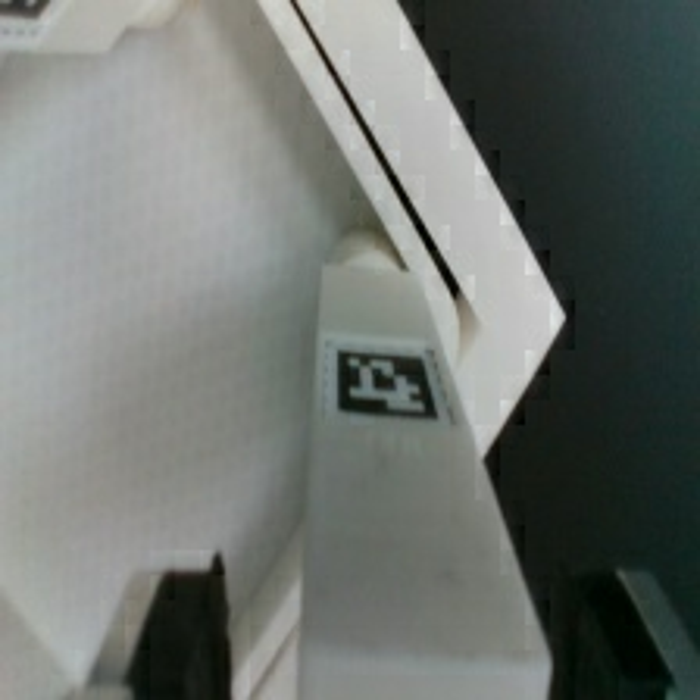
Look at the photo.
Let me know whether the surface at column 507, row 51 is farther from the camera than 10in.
Nope
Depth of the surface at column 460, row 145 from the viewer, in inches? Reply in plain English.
The range from the camera to the surface at column 460, row 145 is 6.0in.
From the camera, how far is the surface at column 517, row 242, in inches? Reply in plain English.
Relative to the camera, the surface at column 517, row 242 sits at a depth of 6.3in.
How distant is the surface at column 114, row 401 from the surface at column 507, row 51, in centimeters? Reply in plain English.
A straight line from the surface at column 507, row 51 to the surface at column 114, row 401 would be 16.3cm long.
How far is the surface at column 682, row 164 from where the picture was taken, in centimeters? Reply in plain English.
The z-distance from the camera to the surface at column 682, row 164 is 18.5cm.
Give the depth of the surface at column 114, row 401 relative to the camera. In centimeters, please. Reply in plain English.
The distance between the lens and the surface at column 114, row 401 is 19.0cm.
